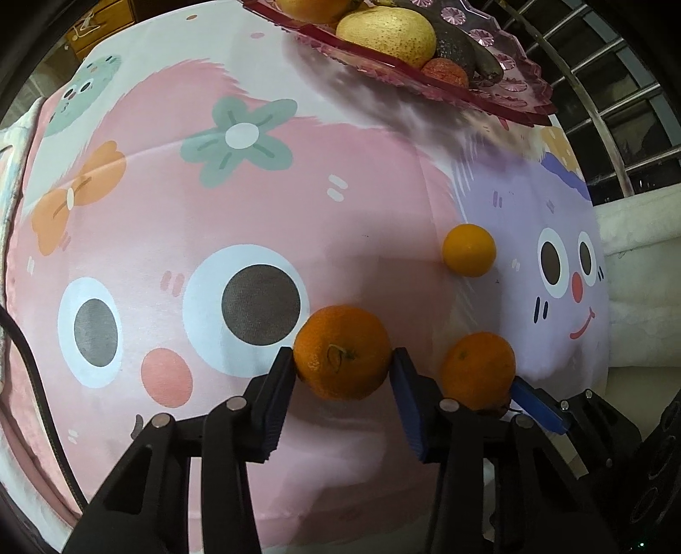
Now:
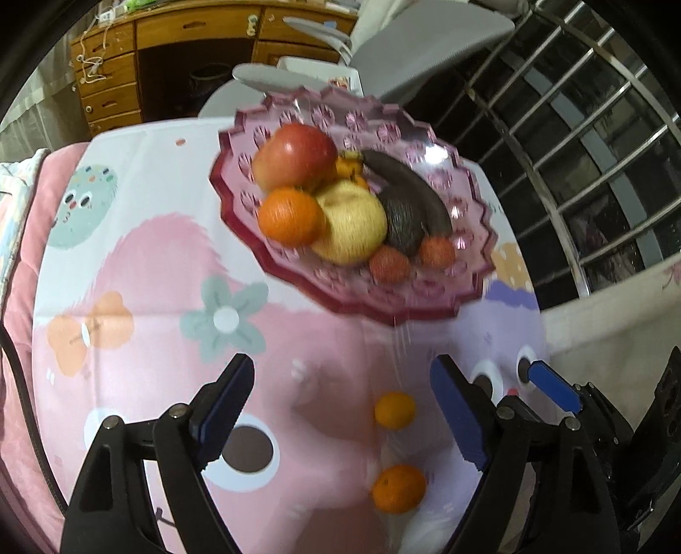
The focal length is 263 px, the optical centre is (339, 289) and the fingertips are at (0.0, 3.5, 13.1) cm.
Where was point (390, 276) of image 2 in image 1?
[447, 80]
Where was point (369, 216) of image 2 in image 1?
[416, 17]
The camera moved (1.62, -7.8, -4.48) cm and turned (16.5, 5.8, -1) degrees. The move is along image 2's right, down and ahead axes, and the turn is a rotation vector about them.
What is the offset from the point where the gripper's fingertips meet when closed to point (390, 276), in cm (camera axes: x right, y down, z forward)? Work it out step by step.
Match in image 1: (447, 80)
Lens distortion: too large to triangulate
Depth by eye ≈ 19.3 cm
Right of the camera = (x − centre x) × depth / focal length = (390 − 339) × 19.3 / 263 = 3.7 cm
Down from the camera = (y − centre y) × depth / focal length = (276 − 289) × 19.3 / 263 = -1.0 cm
Offset = (right, down, depth) − fingertips = (3.7, -1.0, 19.3) − (0.0, 3.5, 13.1) = (3.7, -4.5, 6.2) cm
Between the fingers? no
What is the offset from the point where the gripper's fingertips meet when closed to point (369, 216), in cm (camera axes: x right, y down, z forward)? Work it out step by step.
Match in image 1: (416, 17)
Lens distortion: too large to triangulate
Depth by eye ≈ 18.0 cm
Right of the camera = (x − centre x) × depth / focal length = (369 − 339) × 18.0 / 263 = 2.1 cm
Down from the camera = (y − centre y) × depth / focal length = (216 − 289) × 18.0 / 263 = -5.0 cm
Offset = (right, down, depth) − fingertips = (2.1, -5.0, 18.0) − (0.0, 3.5, 13.1) = (2.1, -8.5, 4.9) cm
Between the fingers? no
